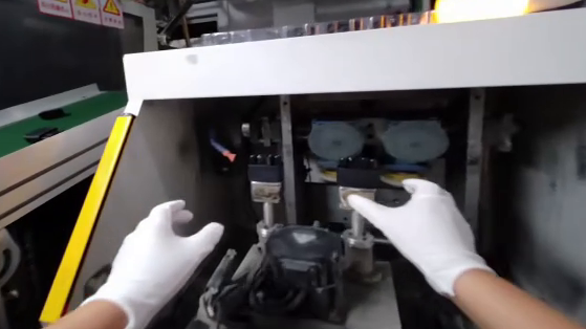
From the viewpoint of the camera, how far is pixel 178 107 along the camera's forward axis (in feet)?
2.263

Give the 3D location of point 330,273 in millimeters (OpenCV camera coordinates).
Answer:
(36, 157, 424)

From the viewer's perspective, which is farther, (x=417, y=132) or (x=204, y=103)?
(x=204, y=103)

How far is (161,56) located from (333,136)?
34.0cm

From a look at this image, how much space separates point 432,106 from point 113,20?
124.6 centimetres

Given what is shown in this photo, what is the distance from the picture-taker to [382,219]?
39.4cm

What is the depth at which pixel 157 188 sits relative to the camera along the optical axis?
65.6 centimetres

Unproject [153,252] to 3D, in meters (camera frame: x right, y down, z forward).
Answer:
(-0.120, 0.099, 0.288)

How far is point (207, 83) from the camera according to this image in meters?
0.491

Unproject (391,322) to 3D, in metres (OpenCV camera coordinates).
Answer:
(0.104, 0.234, 0.460)

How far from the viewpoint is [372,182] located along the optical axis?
18.99 inches

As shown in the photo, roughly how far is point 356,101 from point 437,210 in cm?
54.8

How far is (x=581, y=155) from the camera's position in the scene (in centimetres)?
65.7

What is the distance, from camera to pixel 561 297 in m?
0.792

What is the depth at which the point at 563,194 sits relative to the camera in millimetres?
721

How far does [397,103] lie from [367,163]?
40.1 cm

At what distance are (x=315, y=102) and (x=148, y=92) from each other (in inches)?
19.65

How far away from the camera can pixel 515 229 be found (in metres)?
0.956

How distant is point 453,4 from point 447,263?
0.386 m
